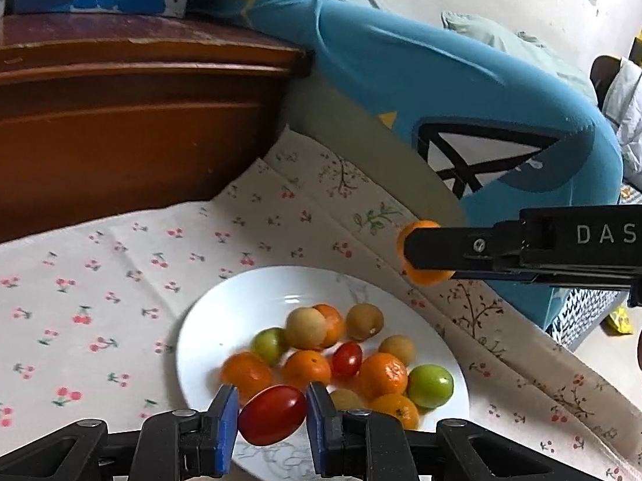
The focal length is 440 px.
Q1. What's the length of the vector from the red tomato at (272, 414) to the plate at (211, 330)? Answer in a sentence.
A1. The segment joining the red tomato and the plate has a length of 15.4 cm.

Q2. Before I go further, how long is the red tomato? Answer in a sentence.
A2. From one end to the other, the red tomato is roughly 2.6 cm.

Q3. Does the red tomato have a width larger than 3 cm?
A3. no

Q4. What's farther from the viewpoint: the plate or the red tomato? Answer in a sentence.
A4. Of the plate and the red tomato, the one with the larger depth is the plate.

